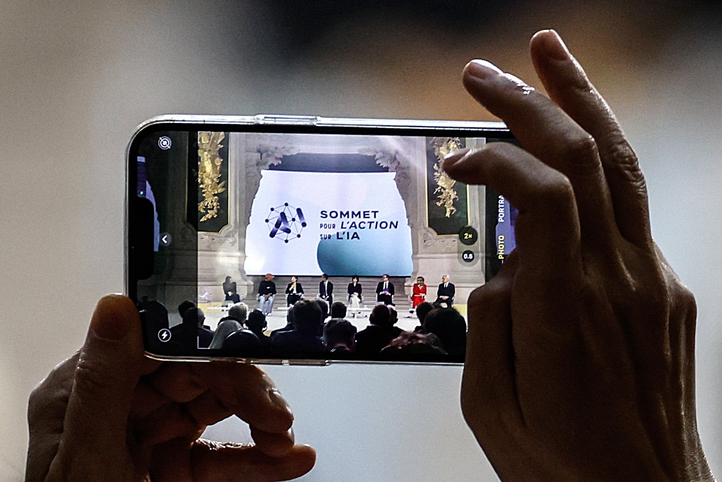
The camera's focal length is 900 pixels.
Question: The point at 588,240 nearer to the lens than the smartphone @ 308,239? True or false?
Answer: true

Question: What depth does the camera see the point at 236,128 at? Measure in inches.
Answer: about 11.3in

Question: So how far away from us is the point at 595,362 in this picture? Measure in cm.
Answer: about 23.6cm

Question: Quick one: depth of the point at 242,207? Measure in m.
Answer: about 0.296m

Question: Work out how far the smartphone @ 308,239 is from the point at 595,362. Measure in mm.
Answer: about 102mm

